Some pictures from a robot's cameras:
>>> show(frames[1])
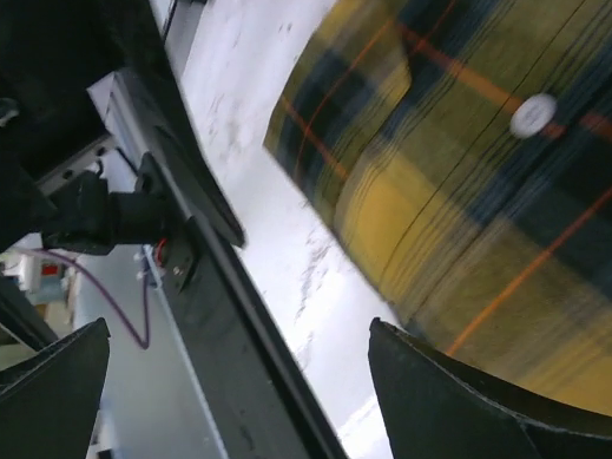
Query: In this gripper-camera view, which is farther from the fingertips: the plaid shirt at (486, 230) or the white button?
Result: the white button
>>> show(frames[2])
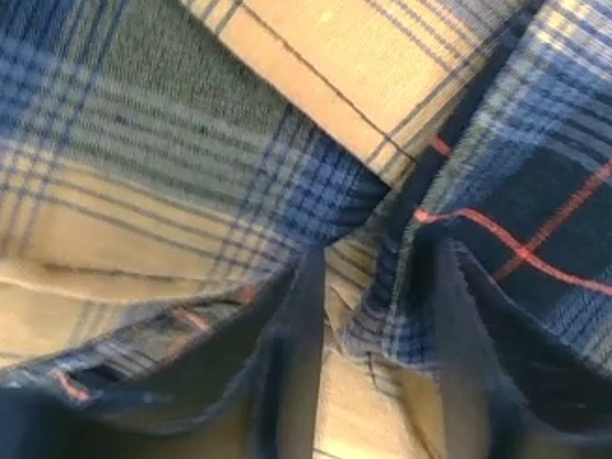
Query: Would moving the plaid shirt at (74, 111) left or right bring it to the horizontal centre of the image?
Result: right
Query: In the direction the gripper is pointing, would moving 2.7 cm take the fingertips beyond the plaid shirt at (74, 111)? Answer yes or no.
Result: yes
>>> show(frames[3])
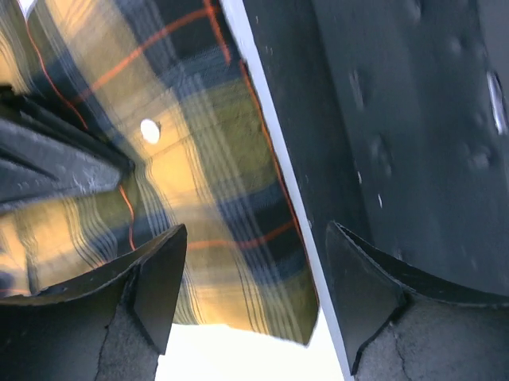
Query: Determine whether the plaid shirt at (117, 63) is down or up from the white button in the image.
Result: up
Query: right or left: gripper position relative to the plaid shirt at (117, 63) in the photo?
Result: right
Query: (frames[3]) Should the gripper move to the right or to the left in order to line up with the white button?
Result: left
